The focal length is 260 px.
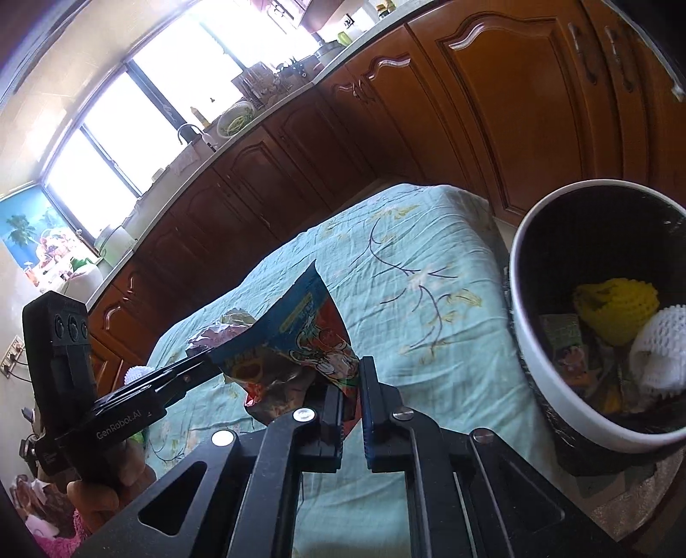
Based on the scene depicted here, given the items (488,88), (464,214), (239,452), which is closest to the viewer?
(239,452)

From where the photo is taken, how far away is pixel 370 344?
20.9cm

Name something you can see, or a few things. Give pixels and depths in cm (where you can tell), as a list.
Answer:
- white trash bin (532, 343): 10.6 cm
- white foam net (660, 351)
- orange snack wrapper (299, 343): 10.0 cm
- yellow foam net (618, 309)

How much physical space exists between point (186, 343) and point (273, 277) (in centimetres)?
25.1

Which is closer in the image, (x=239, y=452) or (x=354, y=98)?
(x=239, y=452)

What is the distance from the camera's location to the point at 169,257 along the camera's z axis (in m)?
1.276

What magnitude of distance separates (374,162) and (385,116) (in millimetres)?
474

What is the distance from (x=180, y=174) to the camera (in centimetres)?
145.5

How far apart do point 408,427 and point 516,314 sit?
9.5 cm

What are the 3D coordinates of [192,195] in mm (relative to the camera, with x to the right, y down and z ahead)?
(-839, -534, 1172)

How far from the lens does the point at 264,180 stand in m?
1.278

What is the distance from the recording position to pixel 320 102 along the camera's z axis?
1139 mm

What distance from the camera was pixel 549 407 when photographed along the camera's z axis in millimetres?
103

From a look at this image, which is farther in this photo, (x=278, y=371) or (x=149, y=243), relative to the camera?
(x=149, y=243)

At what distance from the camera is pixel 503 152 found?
0.520m

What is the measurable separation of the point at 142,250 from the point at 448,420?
1672mm

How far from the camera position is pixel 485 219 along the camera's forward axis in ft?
0.945

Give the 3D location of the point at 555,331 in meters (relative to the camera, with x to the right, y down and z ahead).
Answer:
(0.184, 0.033, 0.180)
